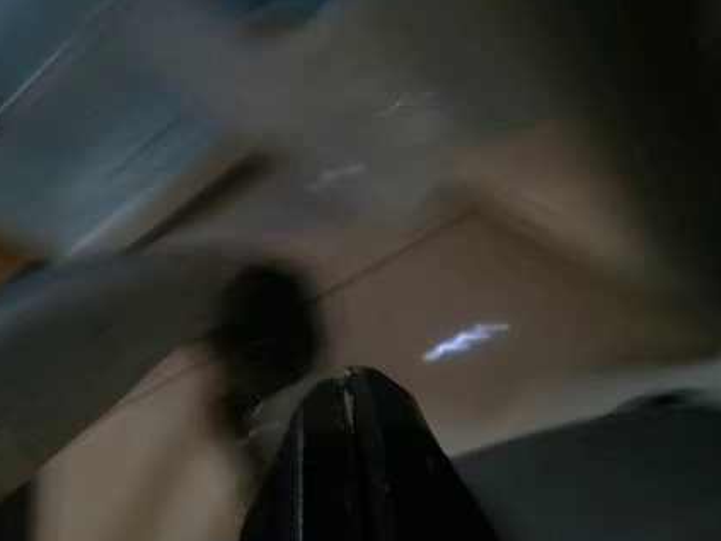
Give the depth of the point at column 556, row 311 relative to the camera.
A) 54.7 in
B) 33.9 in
B
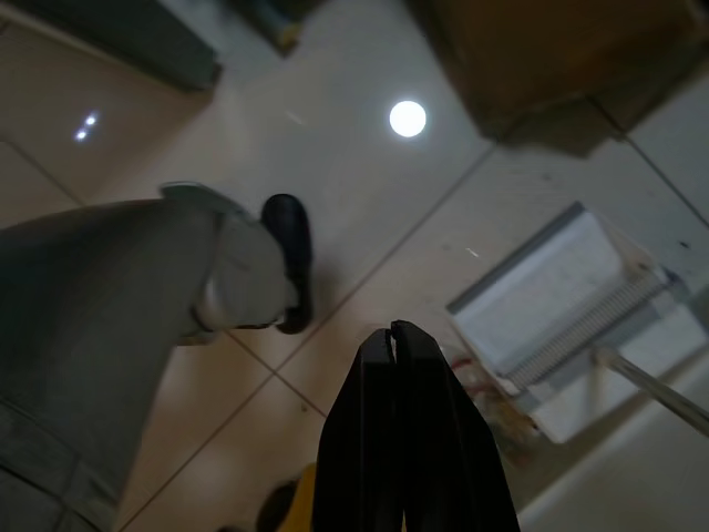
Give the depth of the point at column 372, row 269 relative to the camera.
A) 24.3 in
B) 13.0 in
A
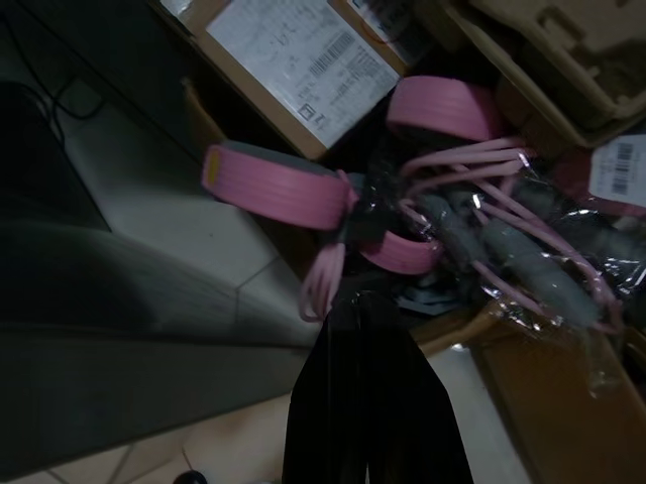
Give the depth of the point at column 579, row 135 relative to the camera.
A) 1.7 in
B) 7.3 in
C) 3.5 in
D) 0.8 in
B
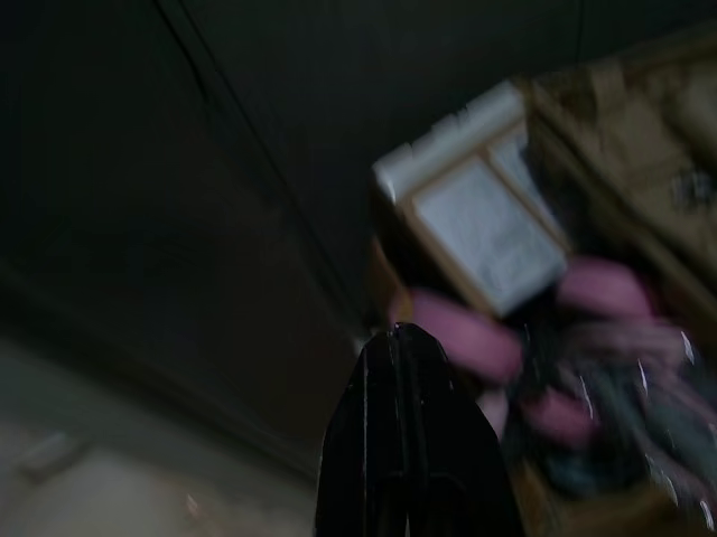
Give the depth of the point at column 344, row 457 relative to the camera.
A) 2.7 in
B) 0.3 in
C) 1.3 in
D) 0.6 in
A
